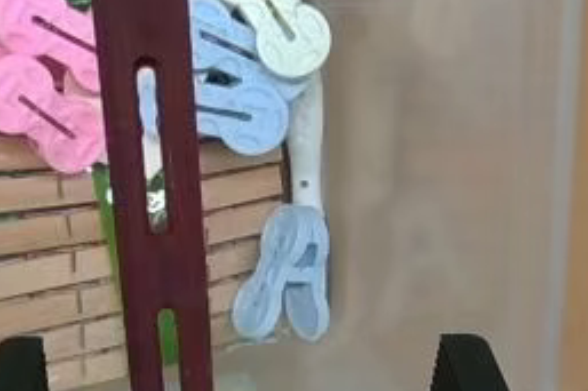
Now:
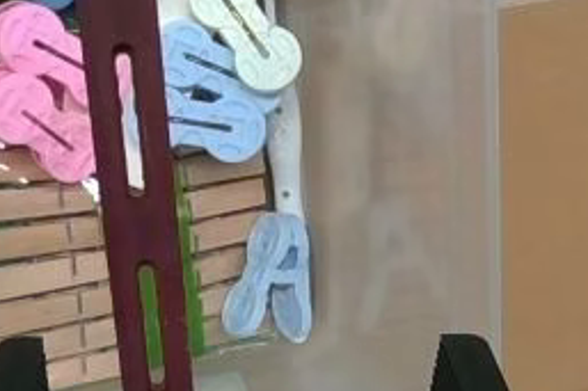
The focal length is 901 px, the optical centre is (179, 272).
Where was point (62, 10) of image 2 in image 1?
out of view
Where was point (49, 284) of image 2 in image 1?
[46, 282]
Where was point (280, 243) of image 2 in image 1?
[298, 239]
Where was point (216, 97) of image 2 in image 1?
[234, 81]
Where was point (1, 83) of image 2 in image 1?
out of view
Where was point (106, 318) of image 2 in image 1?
[108, 318]
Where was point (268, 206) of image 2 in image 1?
[284, 197]
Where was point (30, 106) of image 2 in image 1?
[28, 91]
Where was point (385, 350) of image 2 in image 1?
[402, 348]
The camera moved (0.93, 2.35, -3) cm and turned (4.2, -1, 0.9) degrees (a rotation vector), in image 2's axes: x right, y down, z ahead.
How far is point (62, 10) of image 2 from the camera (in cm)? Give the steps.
In image 1: out of view, so can't triangulate
Depth: about 33.7 cm
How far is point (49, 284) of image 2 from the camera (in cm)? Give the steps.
In image 1: (46, 282)
Lens distortion: small
With the camera's turn undone = (46, 282) rotated by (-4.2, 1, -0.9) degrees = (62, 350)
Shift in y = 350 - 284 = 66 px
Pixels from centre = 350 - 272 = 78 px
Depth = (focal length * move down - pixels from centre * move ahead) / shift = (901 * 2.35 - 78 * (-3)) / 66 = (2117.35 - (-234)) / 66 = 2351.35 / 66 = 35.6 cm
